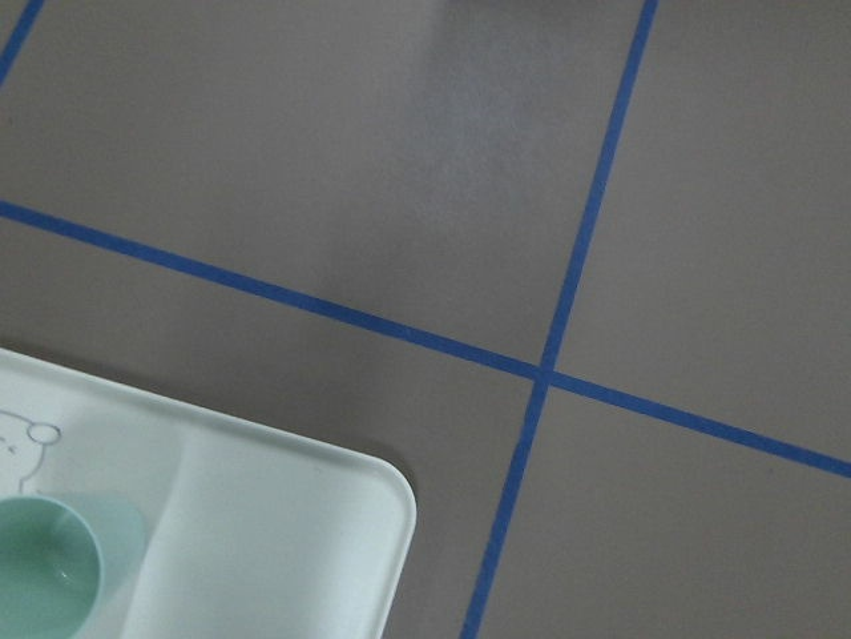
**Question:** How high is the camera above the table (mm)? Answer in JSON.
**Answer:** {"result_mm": 394}

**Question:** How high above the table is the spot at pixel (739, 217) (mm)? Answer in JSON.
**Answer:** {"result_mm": 0}

